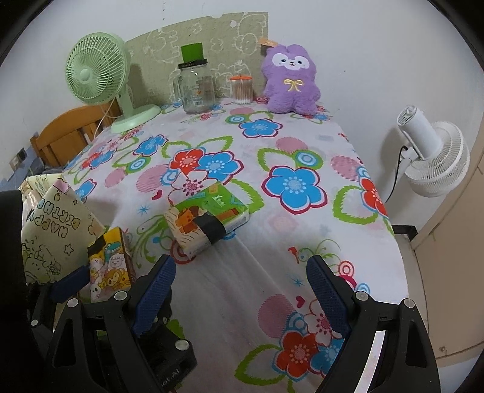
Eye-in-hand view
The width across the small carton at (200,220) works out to 69 millimetres.
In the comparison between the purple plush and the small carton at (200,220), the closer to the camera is the small carton.
